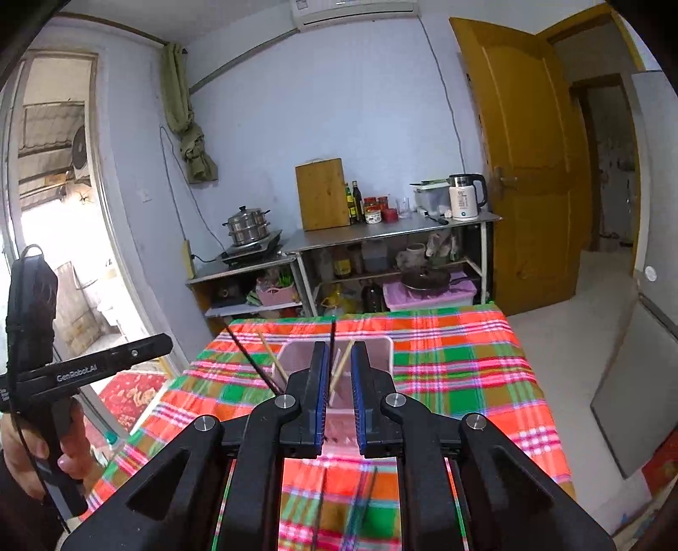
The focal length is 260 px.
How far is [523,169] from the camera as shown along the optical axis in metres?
1.100

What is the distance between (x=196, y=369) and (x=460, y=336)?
1.982 feet

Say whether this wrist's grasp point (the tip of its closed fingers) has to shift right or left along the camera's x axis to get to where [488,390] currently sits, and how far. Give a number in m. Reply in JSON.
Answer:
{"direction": "right", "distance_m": 0.234}

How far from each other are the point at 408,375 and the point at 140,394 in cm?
201.5

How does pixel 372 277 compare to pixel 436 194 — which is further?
pixel 372 277

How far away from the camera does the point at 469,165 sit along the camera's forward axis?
1.448 meters

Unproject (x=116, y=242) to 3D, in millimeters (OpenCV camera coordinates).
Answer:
(-1149, -221, 986)

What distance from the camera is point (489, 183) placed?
1194mm

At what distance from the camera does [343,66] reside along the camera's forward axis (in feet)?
4.126

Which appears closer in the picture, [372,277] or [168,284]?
[168,284]

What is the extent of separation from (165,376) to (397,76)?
2669 millimetres

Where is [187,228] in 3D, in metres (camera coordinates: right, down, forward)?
(-0.949, -0.359, 1.443)

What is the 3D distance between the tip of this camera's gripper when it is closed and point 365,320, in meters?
0.501

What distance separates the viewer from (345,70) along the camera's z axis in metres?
1.273

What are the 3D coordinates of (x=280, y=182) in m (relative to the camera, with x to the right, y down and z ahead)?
(-0.376, -0.684, 1.629)

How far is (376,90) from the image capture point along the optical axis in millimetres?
1317

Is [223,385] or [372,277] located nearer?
[223,385]

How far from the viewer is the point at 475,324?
0.503 metres

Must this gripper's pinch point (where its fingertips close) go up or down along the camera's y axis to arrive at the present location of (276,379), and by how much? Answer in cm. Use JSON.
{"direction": "down", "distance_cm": 8.5}

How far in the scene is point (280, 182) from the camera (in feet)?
5.336

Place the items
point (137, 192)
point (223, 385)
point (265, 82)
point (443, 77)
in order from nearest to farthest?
point (223, 385), point (137, 192), point (443, 77), point (265, 82)

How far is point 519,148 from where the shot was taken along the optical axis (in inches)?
41.52

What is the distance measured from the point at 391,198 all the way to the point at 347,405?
4.951 feet

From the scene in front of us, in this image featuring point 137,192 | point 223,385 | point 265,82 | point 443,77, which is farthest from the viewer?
point 265,82

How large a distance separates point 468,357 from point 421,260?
1.231 metres

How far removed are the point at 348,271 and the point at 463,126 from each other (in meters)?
1.271

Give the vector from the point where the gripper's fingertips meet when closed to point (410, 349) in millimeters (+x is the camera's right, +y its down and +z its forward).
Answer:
(142, 89, 354)
